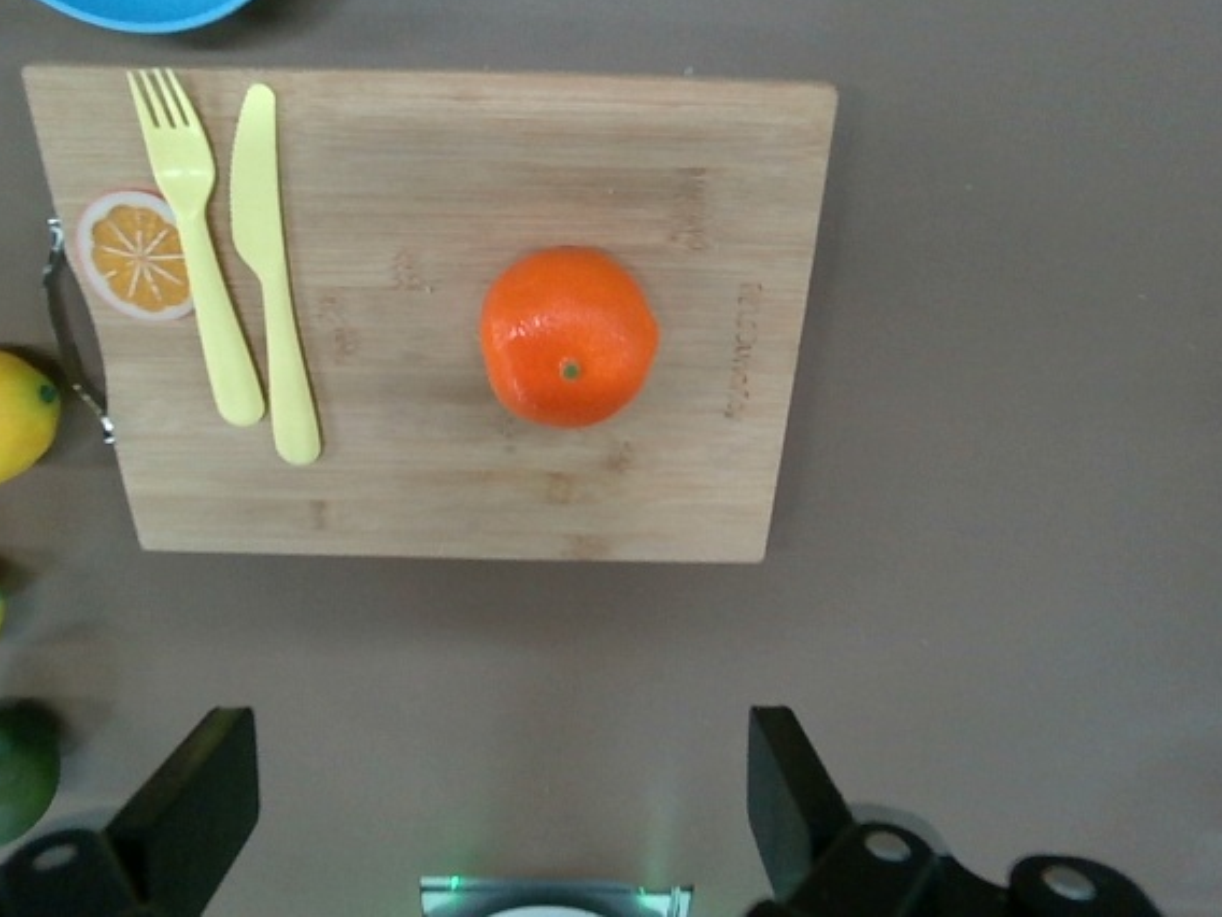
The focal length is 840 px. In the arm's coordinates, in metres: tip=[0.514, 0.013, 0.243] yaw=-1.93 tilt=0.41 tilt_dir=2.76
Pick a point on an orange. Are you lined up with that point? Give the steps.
Orange: pixel (566, 323)
Spot straight below the gripper: (533, 343)
Error right in the picture ~ 0.013 m
Error up in the picture ~ 0.008 m
Picture right, in the arm's axes = (cos(yaw), sin(yaw)) = (cos(-1.93), sin(-1.93)) = (-0.352, -0.936)
Picture up, in the arm's axes = (-sin(yaw), cos(yaw)) = (0.936, -0.352)
Move = error right * picture right + error up * picture up = 0.013 * (-0.352, -0.936) + 0.008 * (0.936, -0.352) = (0.003, -0.015) m
Goal = tip + move = (0.514, 0.013) + (0.003, -0.015) = (0.517, -0.002) m
Length of the move = sqrt(0.003**2 + (-0.015)**2) = 0.015 m
Lined up (within 0.02 m)? 0.015 < 0.02, so yes
